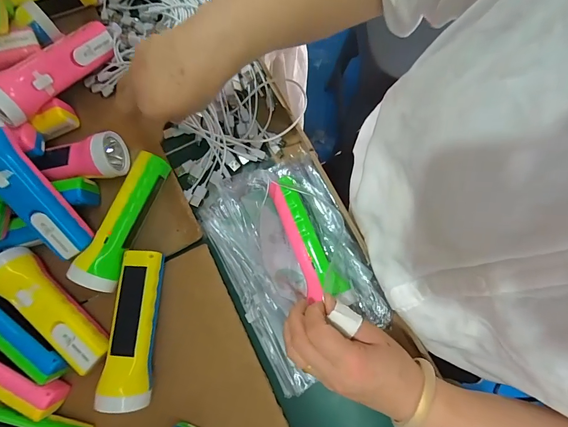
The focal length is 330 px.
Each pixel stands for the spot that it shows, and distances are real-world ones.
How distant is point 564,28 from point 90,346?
47.1 centimetres

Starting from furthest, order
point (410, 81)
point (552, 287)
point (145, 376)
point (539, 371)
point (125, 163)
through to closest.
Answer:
1. point (125, 163)
2. point (145, 376)
3. point (410, 81)
4. point (539, 371)
5. point (552, 287)

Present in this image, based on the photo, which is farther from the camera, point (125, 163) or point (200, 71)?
point (125, 163)

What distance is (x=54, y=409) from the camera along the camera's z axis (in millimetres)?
370

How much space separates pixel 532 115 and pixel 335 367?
230 mm

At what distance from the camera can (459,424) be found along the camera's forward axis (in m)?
0.28

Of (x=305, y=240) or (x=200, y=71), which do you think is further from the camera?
(x=305, y=240)

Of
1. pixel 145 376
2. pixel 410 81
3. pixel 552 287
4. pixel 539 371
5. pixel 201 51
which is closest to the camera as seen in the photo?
pixel 552 287

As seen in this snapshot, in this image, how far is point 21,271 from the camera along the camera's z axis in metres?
0.37

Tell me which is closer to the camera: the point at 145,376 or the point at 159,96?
the point at 159,96

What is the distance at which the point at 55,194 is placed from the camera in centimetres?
36.2

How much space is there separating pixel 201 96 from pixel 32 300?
29.4 cm

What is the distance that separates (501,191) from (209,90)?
0.25 m

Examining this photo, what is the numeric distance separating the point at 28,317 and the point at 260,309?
0.26 meters

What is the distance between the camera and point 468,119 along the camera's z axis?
0.740 ft

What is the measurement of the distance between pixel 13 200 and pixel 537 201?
45.8cm

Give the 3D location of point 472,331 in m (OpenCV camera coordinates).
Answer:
(0.177, 0.111, 0.309)

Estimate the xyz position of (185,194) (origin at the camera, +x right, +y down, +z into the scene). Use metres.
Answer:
(-0.128, -0.024, 0.426)

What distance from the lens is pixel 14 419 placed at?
1.136 feet

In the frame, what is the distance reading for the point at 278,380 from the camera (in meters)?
0.38

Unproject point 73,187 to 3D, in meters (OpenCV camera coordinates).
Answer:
(-0.243, -0.030, 0.381)

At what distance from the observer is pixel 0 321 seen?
0.36 meters

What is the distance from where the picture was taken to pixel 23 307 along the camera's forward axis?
0.36m
